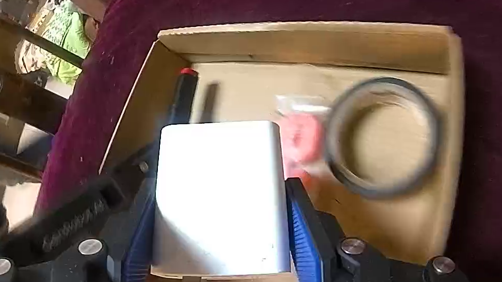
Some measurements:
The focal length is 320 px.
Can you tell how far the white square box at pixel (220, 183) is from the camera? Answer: Around 102 mm.
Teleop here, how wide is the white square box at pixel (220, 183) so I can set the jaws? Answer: It's about 42 mm across.
